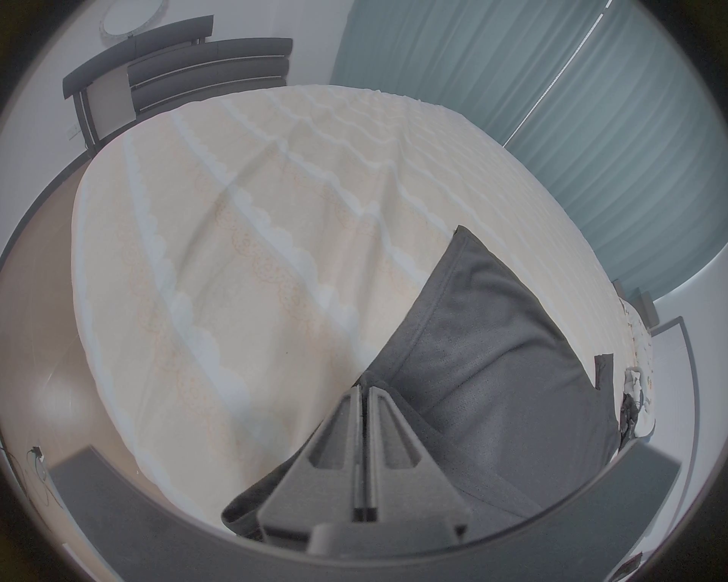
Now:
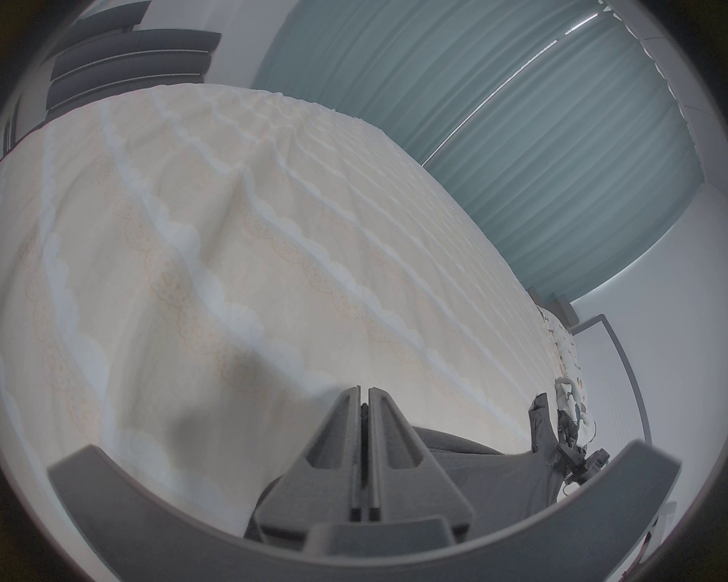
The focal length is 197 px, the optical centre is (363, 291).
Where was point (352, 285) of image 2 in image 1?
[464, 205]
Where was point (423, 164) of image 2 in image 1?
[505, 145]
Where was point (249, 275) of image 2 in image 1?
[415, 188]
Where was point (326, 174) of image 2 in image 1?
[434, 149]
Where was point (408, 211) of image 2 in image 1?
[493, 178]
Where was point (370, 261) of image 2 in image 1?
[471, 198]
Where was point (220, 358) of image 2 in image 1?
[411, 213]
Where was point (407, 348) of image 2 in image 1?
[497, 244]
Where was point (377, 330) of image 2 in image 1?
[479, 229]
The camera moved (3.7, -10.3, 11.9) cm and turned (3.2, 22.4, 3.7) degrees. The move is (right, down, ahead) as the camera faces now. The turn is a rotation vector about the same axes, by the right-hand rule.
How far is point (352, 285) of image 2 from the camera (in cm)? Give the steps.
Same point in image 1: (464, 205)
Lens distortion: too large to triangulate
Estimated depth: about 15.9 cm
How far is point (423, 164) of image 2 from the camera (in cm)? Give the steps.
Same point in image 1: (505, 145)
Lens distortion: too large to triangulate
Estimated depth: about 113.9 cm
